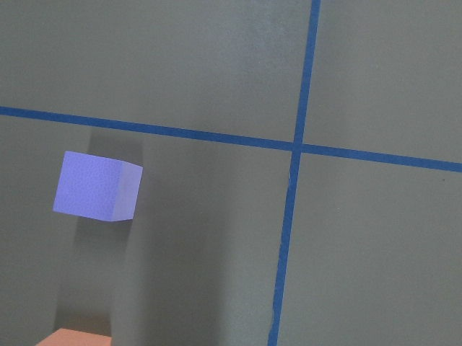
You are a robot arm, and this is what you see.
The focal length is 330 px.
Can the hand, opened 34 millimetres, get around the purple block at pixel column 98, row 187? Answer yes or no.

no

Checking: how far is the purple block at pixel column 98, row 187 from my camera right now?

32.5 centimetres

